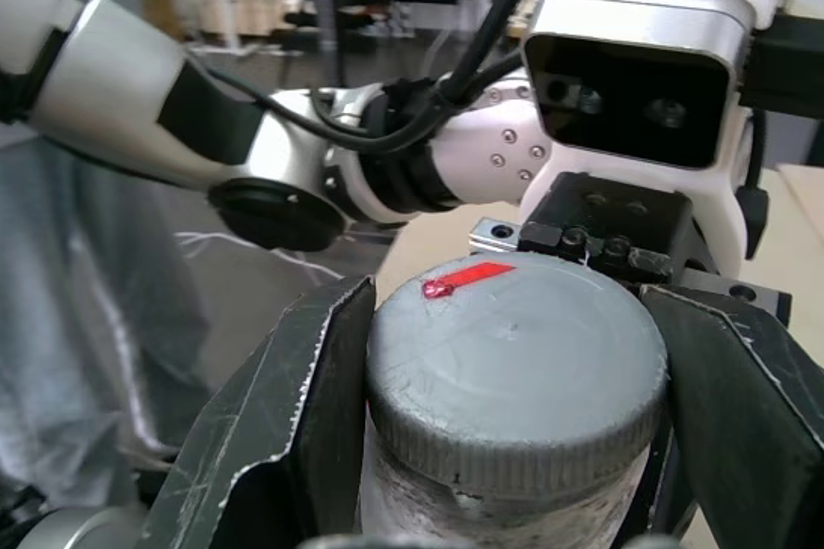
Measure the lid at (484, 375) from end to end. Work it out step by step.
Actual span ≈ 4.1 cm
Endpoints: (367, 375), (664, 375)
Apparent span = 664 - 367 = 297 px
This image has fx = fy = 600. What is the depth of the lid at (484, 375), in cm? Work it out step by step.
Distance = focal length · actual span / apparent span = 600 · 4.1 / 297 = 8.3 cm
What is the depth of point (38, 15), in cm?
24.1
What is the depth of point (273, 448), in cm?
5.9
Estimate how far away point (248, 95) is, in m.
0.300
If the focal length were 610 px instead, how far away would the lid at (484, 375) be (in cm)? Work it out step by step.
Distance = focal length · actual span / apparent span = 610 · 4.1 / 297 = 8.4 cm
